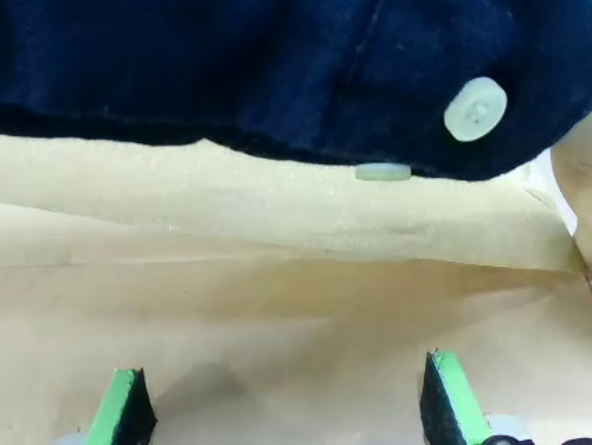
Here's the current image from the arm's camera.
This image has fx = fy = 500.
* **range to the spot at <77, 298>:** 18.8 cm
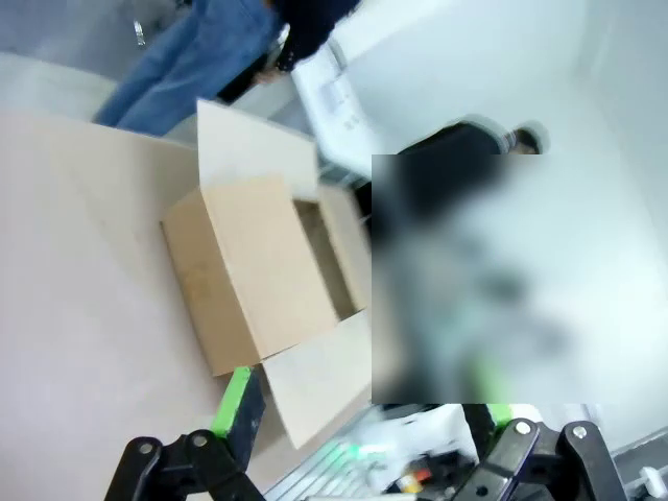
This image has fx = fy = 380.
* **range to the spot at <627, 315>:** 277.9 cm
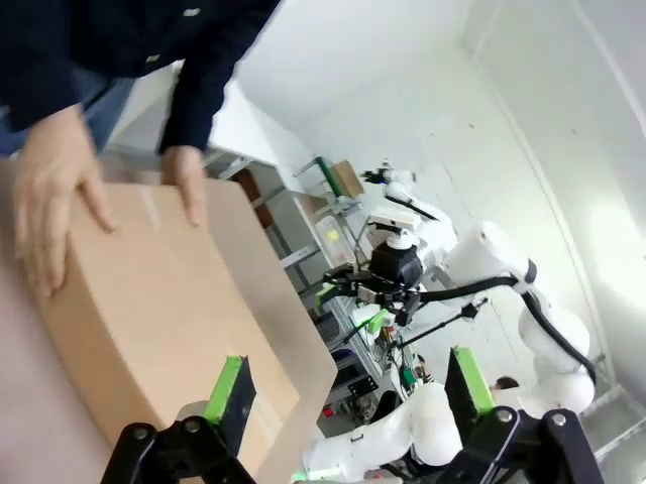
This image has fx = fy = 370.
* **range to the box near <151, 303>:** 34.1 cm
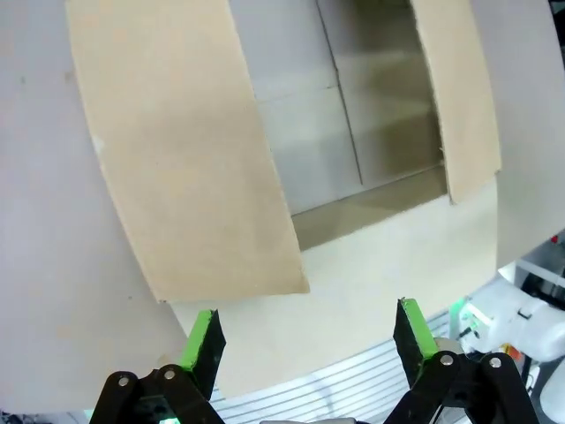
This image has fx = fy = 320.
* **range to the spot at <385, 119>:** 34.7 cm
